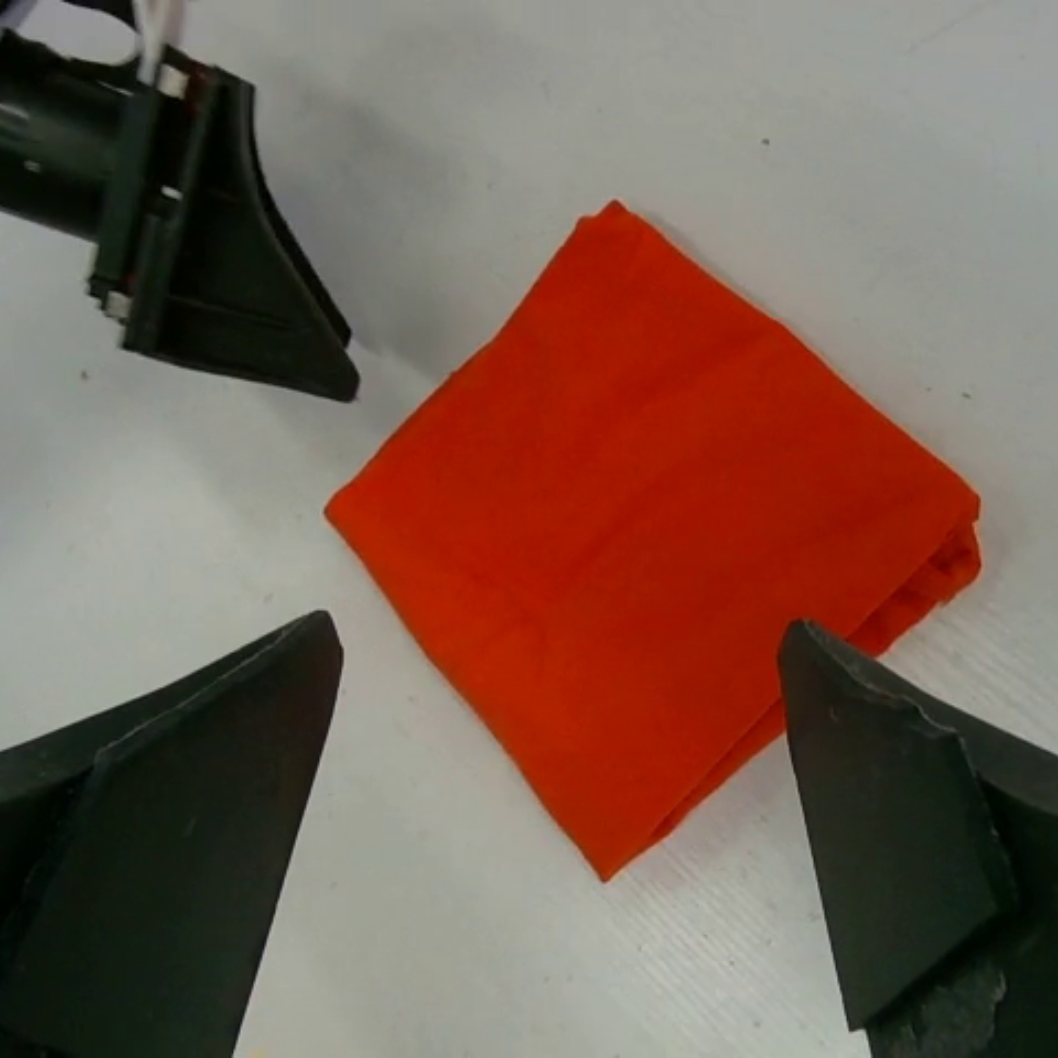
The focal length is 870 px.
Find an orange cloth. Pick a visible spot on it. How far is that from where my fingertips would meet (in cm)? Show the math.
Where the fingertips would meet: at (556, 638), depth: about 14.9 cm
Orange cloth: at (644, 483), depth: about 36.3 cm
Forward = object depth - fingertip depth = 36.3 - 14.9 = 21.4 cm
Right of the fingertips: about 2.8 cm
Down from the fingertips: about -4.1 cm
Distance = sqrt(forward^2 + right^2 + down^2) = sqrt(21.4^2 + 2.8^2 + (-4.1)^2) = 22.0 cm
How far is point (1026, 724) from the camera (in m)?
0.33
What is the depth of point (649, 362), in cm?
37.0
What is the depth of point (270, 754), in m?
0.12
